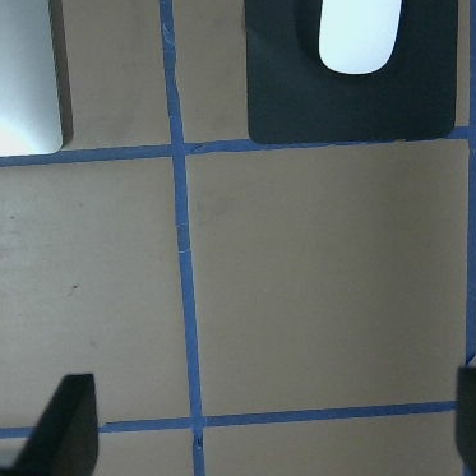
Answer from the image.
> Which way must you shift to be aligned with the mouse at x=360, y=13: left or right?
right
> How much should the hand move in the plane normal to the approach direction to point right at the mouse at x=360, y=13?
8.4 cm right, then 14.1 cm up
